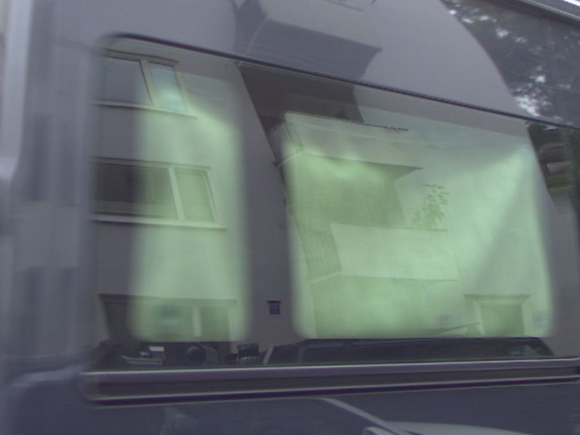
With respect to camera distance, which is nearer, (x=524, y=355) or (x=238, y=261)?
(x=238, y=261)

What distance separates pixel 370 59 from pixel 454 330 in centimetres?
61

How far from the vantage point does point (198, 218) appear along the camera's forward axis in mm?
1411

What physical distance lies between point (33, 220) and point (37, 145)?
0.13m

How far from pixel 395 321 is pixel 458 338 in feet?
0.71

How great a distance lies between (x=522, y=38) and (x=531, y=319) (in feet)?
2.44

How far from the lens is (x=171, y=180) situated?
1.36m

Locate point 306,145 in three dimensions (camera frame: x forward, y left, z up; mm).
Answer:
(1887, -36, 177)

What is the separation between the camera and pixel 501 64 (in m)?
1.94

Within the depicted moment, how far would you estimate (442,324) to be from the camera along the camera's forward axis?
1.66m

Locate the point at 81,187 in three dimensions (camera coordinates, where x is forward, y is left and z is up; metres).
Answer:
(1.17, 0.35, 0.05)

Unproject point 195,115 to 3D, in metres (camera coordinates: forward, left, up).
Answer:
(1.44, 0.19, 0.20)

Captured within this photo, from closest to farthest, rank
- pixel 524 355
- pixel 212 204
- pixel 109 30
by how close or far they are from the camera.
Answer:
pixel 109 30 → pixel 212 204 → pixel 524 355

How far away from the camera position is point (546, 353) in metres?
1.84

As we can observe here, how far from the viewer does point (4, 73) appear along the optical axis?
1136 millimetres

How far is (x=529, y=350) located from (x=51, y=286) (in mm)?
1204

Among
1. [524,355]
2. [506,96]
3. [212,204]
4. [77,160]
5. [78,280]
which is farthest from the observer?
[506,96]

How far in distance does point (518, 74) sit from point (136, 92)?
3.43 feet

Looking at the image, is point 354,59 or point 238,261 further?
point 354,59

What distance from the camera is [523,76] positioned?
78.0 inches

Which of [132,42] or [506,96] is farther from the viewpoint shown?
[506,96]

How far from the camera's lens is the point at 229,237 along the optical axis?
1381mm

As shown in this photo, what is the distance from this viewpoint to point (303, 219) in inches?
59.6
